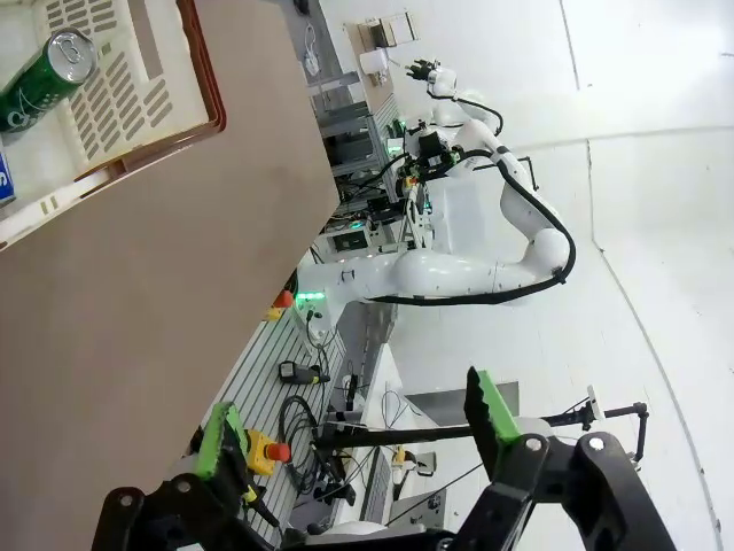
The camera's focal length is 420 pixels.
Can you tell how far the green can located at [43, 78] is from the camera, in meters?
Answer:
0.21
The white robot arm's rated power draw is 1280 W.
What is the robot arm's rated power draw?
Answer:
The white robot arm's rated power draw is 1280 W.
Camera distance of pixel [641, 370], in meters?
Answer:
2.78
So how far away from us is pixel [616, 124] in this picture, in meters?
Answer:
3.69
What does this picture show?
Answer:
A sideways view from a gripper with green-tipped fingers shows a white robot arm in a workspace, with a brown surface and a crate holding a can nearby.
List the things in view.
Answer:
In view are a white robot arm, black gripper fingers with green tips, a green can in a cream crate, a brown surface, black cables and yellow and red push-button boxes.
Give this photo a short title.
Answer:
Robot arm in a lab workspace
